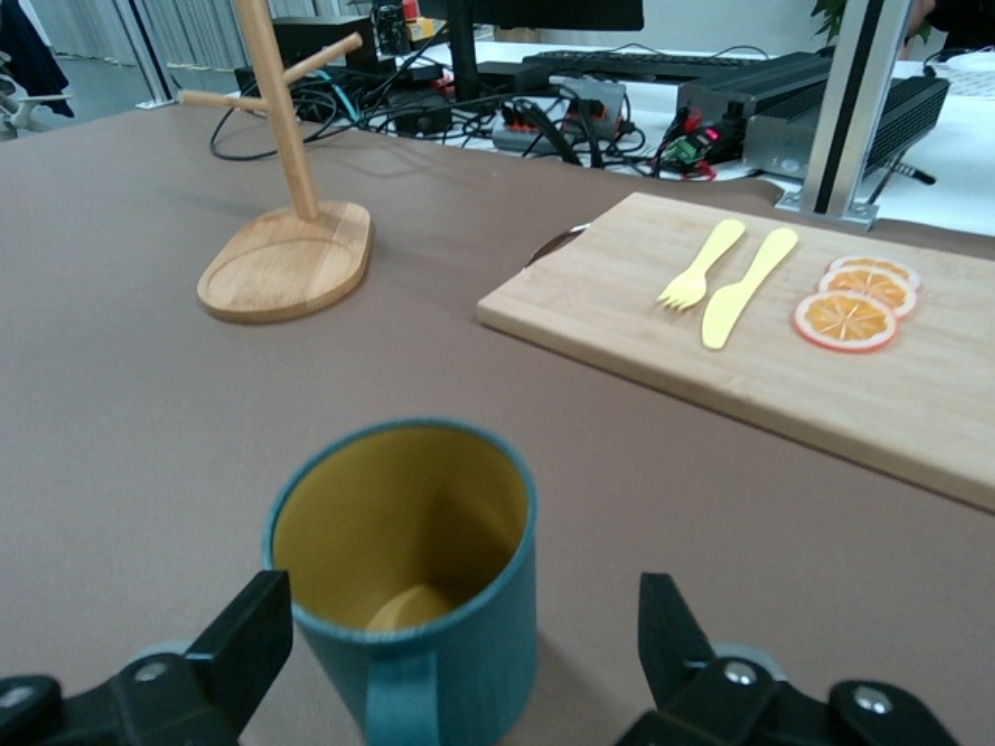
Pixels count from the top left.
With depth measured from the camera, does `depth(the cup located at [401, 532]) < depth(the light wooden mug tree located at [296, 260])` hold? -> yes
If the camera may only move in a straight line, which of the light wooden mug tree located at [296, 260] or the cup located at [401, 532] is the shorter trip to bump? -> the cup
